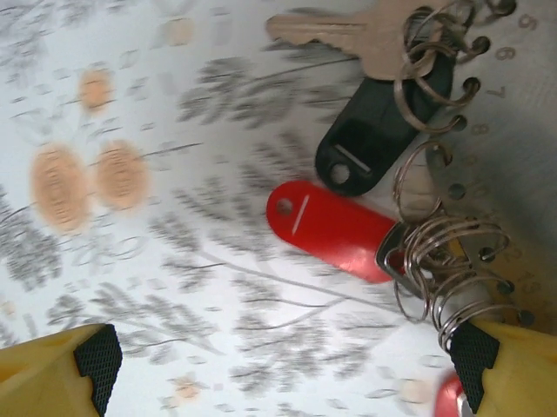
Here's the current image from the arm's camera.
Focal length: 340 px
Moving the black tag seen at [374, 140] away from the photo's centre by pushing: which side is the pusher on, right or left? left
With y growing downward, would a filter keeping objects whose y is smaller than the y of the pale brassy key seen at [348, 35] keep the red tag seen at [331, 230]? no
If the picture loses rows of pixels from its bottom, does the black tag seen at [374, 140] outlast the red tag seen at [331, 230]? yes
Ranking the objects by how close they appear to the image's bottom edge, closest first, does the black tag seen at [374, 140] rank above the pale brassy key seen at [348, 35]? yes
